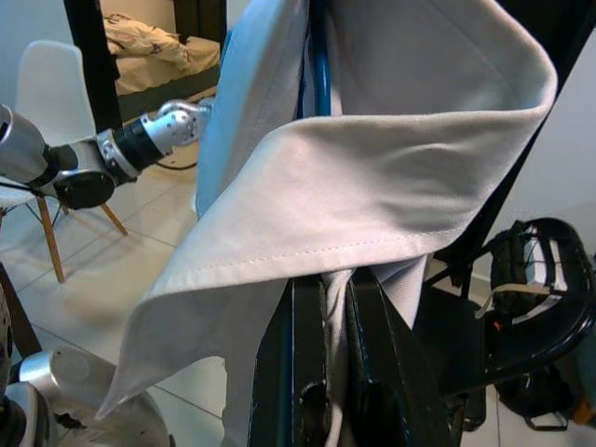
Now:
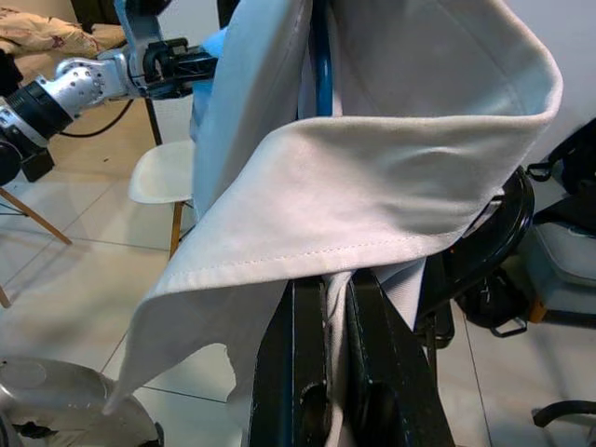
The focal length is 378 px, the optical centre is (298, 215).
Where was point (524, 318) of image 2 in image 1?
[566, 415]
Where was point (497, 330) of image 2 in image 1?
[532, 421]
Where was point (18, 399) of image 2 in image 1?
[62, 391]
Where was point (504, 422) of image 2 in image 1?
out of view
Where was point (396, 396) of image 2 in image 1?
on the gripper
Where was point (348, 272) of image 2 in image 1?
moved
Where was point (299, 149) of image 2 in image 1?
moved
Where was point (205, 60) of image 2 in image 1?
hidden
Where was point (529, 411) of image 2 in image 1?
out of view
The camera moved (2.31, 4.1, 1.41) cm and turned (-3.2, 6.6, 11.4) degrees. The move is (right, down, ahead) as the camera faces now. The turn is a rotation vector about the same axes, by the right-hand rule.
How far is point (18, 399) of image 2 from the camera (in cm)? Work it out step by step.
In image 1: (62, 391)
Lens distortion: small
Without the rotation = (62, 391) rotated by (3.2, -6.6, -11.4) degrees = (46, 427)
Parallax in x = 46 - 18 = 28 px
Pixels from centre = 46 - 298 = -252 px
Depth = (focal length · move right - pixels from centre · move ahead) / parallax = (378 · 2.31 - (-252) · 1.41) / 28 = (873.18 - (-355.32)) / 28 = 1228.5 / 28 = 43.9 cm
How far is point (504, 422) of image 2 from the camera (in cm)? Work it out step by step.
In image 1: out of view, so can't triangulate
Depth ≈ 92.6 cm
